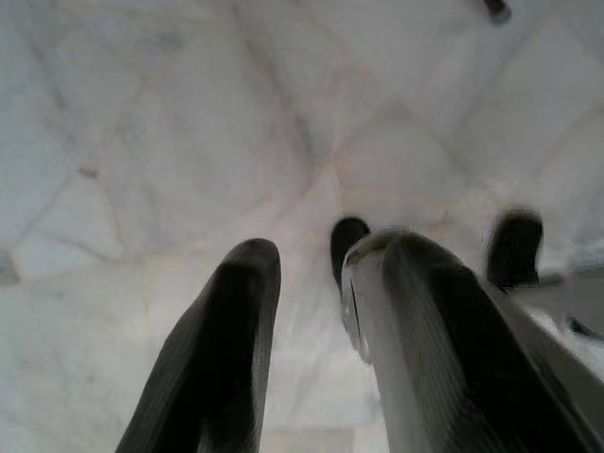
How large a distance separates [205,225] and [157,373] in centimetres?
58.4

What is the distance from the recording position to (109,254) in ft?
2.103

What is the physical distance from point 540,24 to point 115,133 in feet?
2.244

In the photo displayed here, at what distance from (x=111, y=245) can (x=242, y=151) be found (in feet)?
0.885

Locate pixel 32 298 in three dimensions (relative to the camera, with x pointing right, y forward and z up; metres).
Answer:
(-0.466, 0.652, -0.125)

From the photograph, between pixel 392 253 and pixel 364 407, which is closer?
pixel 392 253

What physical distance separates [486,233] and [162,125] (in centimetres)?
54.9

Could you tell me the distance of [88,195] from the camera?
0.633 meters

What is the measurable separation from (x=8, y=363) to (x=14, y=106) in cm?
43.7

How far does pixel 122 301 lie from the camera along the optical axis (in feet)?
2.123

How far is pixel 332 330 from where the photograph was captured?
2.081 ft

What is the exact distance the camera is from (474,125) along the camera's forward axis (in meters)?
0.601

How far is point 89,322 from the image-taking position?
2.139ft

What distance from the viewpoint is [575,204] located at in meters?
0.610

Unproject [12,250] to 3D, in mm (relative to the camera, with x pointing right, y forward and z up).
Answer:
(-495, 646, -43)

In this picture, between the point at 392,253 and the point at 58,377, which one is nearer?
the point at 392,253

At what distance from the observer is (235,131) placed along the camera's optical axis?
2.021 ft

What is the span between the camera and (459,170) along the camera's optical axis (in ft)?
1.997

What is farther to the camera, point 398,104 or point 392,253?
point 398,104

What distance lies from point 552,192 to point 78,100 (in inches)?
30.48

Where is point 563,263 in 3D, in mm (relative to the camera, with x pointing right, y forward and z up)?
(418, 619, -62)
